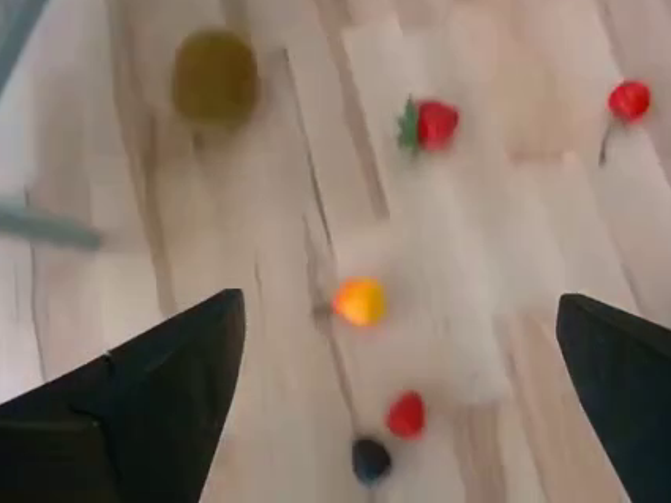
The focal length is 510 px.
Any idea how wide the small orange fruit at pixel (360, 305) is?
From the image, the width of the small orange fruit at pixel (360, 305) is estimated at 32 mm.
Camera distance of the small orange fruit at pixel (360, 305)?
The scene depth at the small orange fruit at pixel (360, 305) is 311 mm.
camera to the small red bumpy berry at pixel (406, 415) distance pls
Along the camera's viewing axis, the small red bumpy berry at pixel (406, 415) is 300 mm out.
